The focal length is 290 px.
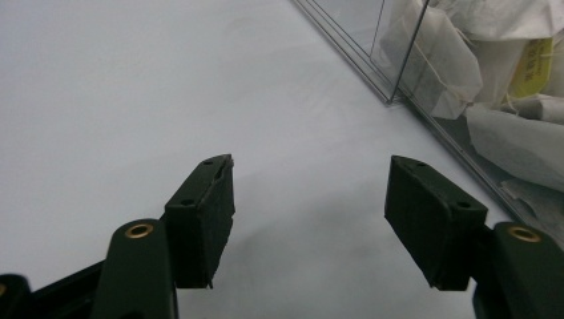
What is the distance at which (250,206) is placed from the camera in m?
0.13

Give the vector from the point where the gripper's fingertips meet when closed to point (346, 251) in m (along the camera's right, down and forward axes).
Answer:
(0.016, 0.029, 0.000)

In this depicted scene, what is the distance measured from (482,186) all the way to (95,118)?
200 mm

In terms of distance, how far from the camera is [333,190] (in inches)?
5.14

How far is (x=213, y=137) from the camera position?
0.493ft

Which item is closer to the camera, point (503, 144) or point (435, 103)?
point (503, 144)

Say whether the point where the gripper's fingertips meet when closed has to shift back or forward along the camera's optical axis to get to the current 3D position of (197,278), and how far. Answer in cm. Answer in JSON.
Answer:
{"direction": "back", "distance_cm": 4.6}

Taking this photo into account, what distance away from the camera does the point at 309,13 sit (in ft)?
0.72

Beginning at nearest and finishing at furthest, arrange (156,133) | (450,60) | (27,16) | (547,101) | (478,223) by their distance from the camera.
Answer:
(478,223) → (547,101) → (450,60) → (156,133) → (27,16)

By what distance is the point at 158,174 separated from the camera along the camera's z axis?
0.450 ft

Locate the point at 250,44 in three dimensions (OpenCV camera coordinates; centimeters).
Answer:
(-2.2, -8.0, 20.1)

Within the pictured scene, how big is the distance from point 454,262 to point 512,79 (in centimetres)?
8.2

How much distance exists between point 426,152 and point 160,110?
0.14 meters

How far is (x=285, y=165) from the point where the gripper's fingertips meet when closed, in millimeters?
27

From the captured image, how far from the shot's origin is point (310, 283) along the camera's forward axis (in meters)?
0.11

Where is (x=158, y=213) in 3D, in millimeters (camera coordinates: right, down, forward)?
(-53, 23, 125)

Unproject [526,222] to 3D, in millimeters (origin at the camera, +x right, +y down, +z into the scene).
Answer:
(94, 24, 111)

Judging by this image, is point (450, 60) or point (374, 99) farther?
point (374, 99)

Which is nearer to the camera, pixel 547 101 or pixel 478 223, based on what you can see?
pixel 478 223

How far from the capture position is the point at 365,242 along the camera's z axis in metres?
0.12

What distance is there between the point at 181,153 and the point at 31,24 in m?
0.19

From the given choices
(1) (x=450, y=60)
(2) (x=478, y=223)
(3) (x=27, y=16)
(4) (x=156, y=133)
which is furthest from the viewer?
(3) (x=27, y=16)

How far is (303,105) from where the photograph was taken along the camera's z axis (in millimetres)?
163

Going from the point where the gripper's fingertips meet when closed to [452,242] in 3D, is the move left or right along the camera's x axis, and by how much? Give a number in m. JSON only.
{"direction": "right", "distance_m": 0.029}

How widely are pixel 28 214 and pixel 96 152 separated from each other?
0.126 feet

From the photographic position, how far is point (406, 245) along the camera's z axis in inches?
3.26

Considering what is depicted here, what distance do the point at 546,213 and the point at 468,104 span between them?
0.05 metres
